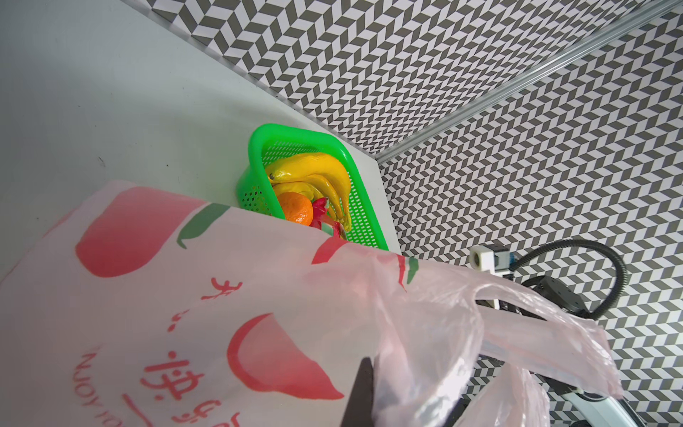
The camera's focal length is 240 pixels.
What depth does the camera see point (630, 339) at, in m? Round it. 0.62 m, roughly.
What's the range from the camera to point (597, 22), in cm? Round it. 59 cm, roughly.
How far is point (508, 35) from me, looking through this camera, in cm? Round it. Roughly 56 cm.
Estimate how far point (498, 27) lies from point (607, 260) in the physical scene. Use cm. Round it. Around 62 cm.
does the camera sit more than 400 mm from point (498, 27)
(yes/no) yes
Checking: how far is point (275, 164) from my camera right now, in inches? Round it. Estimated at 14 in.
